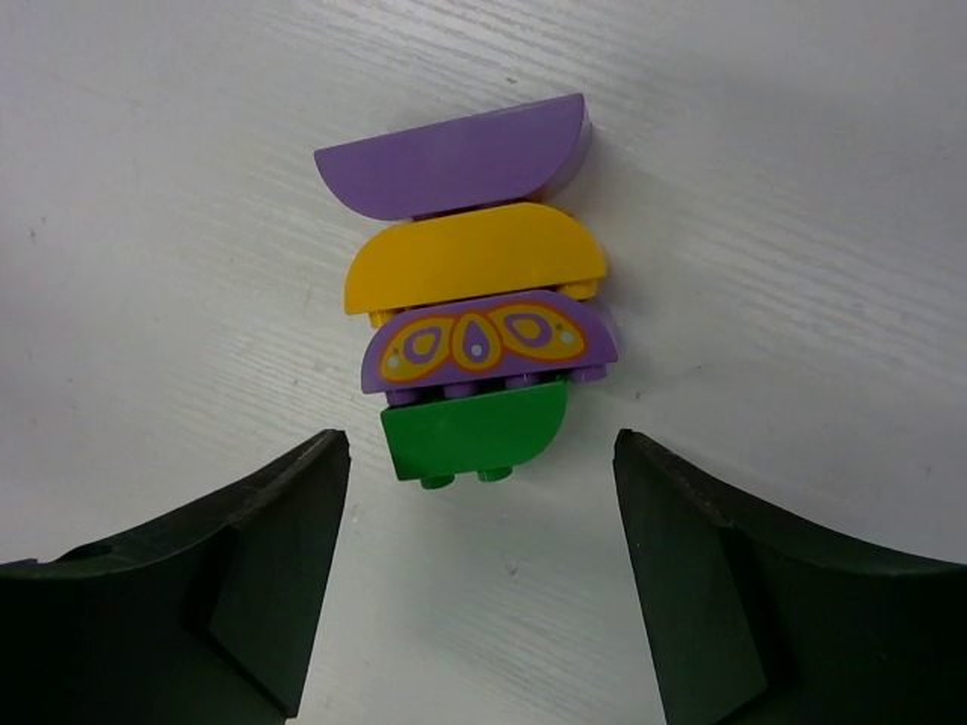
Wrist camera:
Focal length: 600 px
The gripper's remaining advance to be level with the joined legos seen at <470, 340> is 13 millimeters.
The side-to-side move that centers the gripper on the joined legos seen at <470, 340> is 2 millimeters to the left.
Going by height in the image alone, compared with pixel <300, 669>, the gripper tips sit higher.
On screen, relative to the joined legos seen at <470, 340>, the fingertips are lower.
